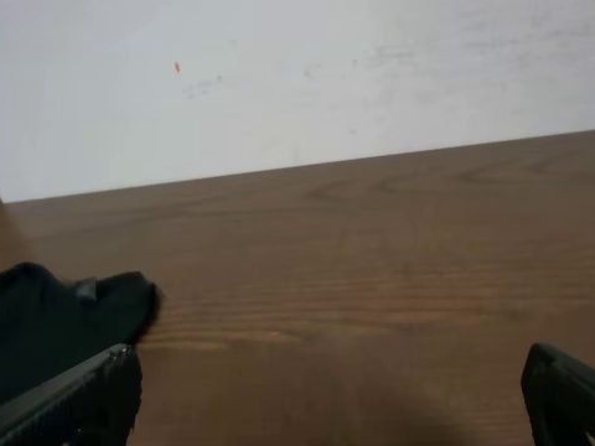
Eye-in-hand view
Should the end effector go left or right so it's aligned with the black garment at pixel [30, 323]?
left
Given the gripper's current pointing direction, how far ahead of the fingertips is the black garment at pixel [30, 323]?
around 0.193m
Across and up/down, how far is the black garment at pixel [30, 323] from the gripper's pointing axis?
left 0.248m, down 0.152m
